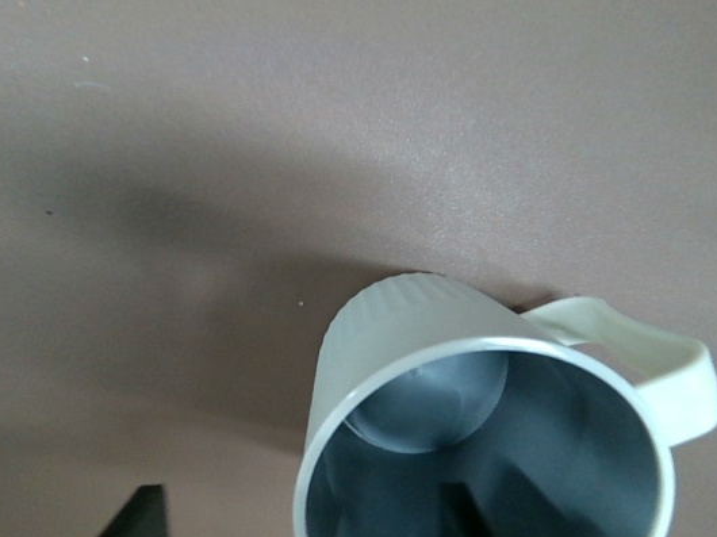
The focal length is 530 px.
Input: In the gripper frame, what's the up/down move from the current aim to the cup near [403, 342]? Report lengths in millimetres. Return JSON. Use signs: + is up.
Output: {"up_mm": 56}
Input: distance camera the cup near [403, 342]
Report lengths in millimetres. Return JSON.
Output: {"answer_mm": 117}
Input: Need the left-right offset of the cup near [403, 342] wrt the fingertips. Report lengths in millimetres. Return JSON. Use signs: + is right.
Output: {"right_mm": 25}
